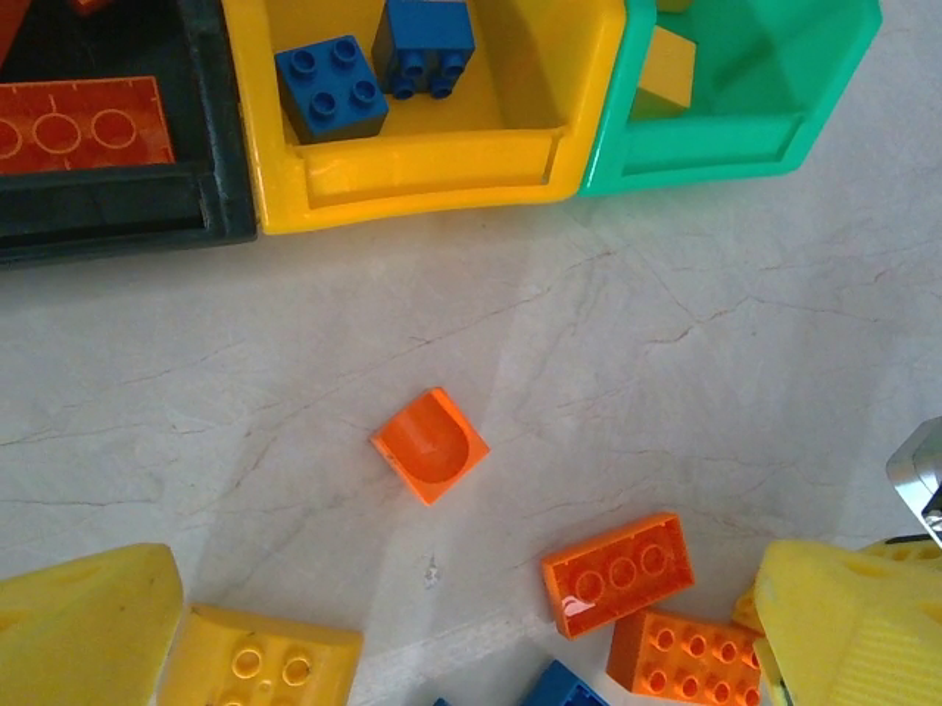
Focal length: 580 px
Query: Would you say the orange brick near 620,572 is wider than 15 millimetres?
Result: Yes
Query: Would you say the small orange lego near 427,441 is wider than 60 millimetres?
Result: No
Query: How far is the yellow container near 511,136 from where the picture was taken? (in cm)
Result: Maybe 20.1 centimetres.
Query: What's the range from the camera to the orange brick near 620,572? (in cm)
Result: Close to 24.1 centimetres.
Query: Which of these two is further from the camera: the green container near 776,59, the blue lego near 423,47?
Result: The green container is the farther one.
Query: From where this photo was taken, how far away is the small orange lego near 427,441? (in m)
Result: 0.216 metres.
